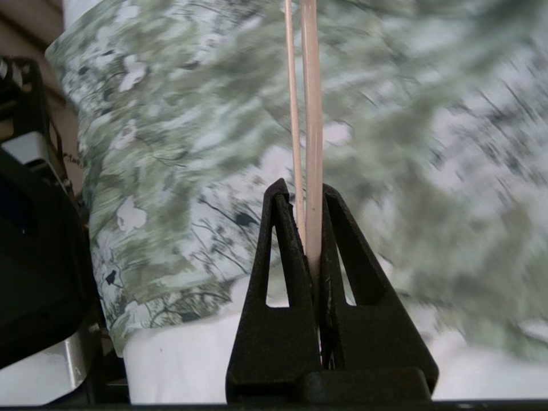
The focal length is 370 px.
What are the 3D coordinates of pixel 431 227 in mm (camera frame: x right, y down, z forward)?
(99, 14, 232)

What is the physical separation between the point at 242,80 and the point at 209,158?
8.6cm

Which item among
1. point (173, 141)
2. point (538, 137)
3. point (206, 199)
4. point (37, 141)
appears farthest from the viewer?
point (37, 141)

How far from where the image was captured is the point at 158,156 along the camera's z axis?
1.254 feet

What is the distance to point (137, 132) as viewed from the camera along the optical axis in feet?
1.29

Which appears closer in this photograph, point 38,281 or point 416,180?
point 416,180

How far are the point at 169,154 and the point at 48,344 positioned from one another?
0.23m

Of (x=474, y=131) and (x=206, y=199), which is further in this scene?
(x=206, y=199)

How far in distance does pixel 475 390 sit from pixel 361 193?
136 millimetres

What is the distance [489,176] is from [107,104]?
429 millimetres

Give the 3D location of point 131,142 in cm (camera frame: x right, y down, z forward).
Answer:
(-15.4, -6.8, 39.7)

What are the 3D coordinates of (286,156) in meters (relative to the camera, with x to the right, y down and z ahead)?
(0.010, -0.041, 0.308)

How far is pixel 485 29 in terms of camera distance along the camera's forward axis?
0.27 m

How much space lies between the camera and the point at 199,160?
35.2 cm

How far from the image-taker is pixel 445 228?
22.8 cm

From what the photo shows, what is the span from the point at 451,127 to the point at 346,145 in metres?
0.07

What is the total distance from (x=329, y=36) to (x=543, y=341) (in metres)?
0.28

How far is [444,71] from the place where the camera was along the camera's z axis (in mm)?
276

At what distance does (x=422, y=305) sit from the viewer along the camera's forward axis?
217 mm

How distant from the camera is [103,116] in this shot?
44.8 cm

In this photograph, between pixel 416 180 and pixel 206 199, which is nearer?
pixel 416 180

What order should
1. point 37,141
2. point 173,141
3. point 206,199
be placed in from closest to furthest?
1. point 206,199
2. point 173,141
3. point 37,141

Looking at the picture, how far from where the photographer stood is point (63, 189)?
504 mm
